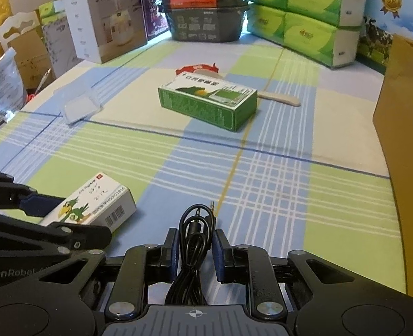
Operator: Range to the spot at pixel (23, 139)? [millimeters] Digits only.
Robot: 310
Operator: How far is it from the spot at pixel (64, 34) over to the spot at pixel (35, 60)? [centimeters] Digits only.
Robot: 18.9
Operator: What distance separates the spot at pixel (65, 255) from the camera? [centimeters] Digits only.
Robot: 10.6
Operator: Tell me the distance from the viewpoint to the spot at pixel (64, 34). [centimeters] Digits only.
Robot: 95.5
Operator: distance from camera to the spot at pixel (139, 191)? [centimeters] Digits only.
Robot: 22.9
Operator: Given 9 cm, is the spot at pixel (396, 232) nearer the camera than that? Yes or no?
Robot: no
